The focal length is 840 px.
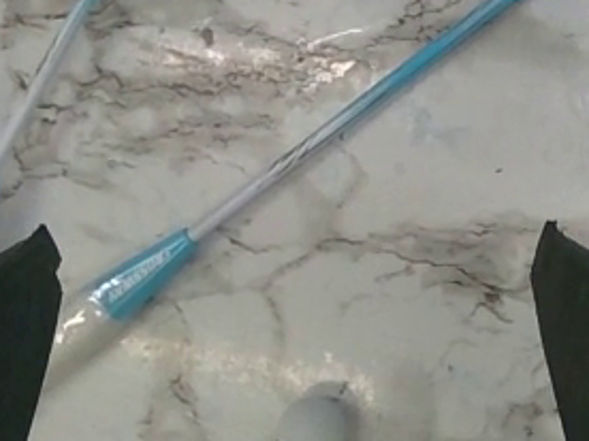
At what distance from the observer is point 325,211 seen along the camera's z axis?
0.344 meters

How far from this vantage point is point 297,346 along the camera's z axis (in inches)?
13.84

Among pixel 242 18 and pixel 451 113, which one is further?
pixel 242 18

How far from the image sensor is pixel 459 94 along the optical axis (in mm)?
325

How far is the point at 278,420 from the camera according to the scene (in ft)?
1.164

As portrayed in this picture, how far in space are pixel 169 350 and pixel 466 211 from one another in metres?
0.140

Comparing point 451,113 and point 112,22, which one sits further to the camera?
point 112,22

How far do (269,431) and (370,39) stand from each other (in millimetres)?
167

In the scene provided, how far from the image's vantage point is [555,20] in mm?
313

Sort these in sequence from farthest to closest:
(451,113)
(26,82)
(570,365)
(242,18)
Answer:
(26,82)
(242,18)
(451,113)
(570,365)

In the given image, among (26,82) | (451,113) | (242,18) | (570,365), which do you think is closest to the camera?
(570,365)

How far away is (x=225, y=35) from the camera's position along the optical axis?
35.1 cm

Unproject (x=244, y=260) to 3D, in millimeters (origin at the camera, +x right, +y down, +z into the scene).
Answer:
(-21, 16, 355)

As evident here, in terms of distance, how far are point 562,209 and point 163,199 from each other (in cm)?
16.5

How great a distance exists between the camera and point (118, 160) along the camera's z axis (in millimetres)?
369

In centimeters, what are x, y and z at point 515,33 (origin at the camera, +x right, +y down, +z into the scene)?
(8.6, -7.3, 31.7)

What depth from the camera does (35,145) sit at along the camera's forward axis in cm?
38.0

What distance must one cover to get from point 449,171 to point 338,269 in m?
0.060

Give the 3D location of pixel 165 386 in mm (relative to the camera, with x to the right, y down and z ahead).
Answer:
(-55, 71, 370)

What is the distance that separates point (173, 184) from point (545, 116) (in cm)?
15.7

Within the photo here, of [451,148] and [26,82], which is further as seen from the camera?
[26,82]

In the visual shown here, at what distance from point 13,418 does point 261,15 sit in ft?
0.802

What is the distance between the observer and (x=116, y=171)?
1.213ft
